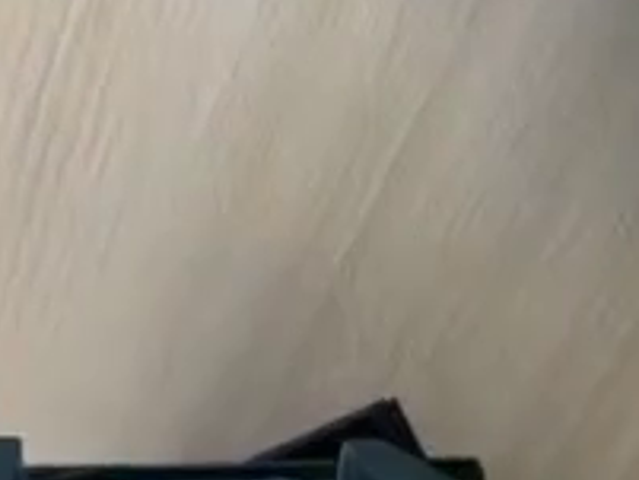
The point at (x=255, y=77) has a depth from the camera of 165 mm.
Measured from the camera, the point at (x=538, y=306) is 157 mm away.
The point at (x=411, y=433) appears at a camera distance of 158 mm.
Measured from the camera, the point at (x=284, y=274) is 166 mm away.
